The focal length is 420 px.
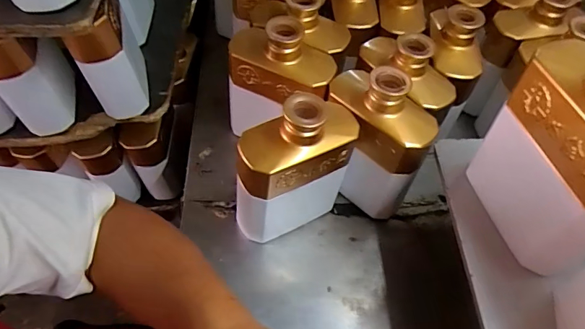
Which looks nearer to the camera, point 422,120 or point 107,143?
point 422,120

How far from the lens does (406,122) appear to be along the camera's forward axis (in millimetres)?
389

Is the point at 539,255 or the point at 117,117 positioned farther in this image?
the point at 117,117

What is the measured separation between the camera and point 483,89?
0.53 metres

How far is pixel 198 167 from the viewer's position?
0.51 meters

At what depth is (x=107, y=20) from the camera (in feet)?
1.46

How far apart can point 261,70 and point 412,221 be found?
0.24 meters

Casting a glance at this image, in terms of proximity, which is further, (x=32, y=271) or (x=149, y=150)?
(x=149, y=150)

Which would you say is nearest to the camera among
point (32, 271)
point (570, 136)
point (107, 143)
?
point (570, 136)

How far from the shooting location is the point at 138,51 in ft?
1.87

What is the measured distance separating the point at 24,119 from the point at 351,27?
391mm

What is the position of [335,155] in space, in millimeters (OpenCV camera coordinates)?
(39, -8, 383)

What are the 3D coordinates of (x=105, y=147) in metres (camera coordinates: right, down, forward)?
(-0.253, -0.023, 0.573)

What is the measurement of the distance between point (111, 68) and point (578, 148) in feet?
1.46

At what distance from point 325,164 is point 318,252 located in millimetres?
119

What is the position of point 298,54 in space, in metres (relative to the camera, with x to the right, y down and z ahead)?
(0.006, -0.111, 0.428)

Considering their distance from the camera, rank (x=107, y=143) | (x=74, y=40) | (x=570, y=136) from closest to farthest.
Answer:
(x=570, y=136), (x=74, y=40), (x=107, y=143)

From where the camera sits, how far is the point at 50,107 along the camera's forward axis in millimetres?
500

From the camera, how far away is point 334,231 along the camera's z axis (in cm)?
47.5

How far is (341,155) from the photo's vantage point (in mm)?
391

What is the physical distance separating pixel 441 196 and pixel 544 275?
0.19 meters

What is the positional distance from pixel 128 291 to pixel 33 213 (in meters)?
0.08

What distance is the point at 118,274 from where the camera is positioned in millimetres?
310
